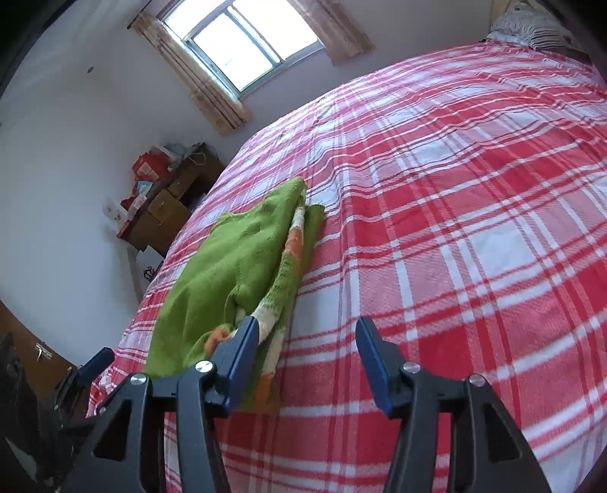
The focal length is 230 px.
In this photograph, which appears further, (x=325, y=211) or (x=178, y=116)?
(x=178, y=116)

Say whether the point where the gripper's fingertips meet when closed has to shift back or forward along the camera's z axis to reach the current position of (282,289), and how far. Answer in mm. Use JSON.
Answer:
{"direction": "forward", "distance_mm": 47}

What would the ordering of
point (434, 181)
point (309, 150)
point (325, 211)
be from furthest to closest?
point (309, 150) > point (325, 211) > point (434, 181)

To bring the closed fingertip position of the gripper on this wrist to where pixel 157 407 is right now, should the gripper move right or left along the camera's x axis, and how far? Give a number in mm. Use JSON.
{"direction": "left", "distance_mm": 55}

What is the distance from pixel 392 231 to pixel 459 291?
0.087m

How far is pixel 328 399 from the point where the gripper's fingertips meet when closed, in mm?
59

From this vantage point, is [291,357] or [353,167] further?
[353,167]

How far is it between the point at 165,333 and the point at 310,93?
7.079 ft

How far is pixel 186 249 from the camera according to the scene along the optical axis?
0.507 m

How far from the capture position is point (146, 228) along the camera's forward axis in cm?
153.9

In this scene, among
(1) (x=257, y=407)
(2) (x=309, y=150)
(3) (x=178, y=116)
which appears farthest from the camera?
(3) (x=178, y=116)

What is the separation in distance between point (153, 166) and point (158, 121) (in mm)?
642

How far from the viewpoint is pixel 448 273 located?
0.141 metres

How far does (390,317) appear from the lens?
148 mm

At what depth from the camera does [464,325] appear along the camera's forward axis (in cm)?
11.3

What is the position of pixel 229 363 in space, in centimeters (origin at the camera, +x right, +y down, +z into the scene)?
(-2.9, 3.9, 8.1)

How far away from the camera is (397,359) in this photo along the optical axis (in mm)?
79

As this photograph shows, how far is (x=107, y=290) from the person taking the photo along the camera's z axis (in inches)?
55.77

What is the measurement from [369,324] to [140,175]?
2.581 meters

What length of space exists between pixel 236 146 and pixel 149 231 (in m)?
1.229

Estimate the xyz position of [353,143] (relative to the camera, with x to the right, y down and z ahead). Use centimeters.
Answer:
(8.3, -20.6, 36.4)

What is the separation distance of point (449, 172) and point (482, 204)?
6.3 centimetres

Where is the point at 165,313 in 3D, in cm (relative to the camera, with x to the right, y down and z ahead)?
(-15.6, 5.8, 22.2)

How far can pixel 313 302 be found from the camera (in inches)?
7.91

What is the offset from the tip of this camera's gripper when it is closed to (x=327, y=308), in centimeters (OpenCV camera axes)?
(1.7, 0.2, 5.9)

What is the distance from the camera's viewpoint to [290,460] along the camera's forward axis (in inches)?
4.60

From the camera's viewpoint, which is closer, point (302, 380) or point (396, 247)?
point (302, 380)
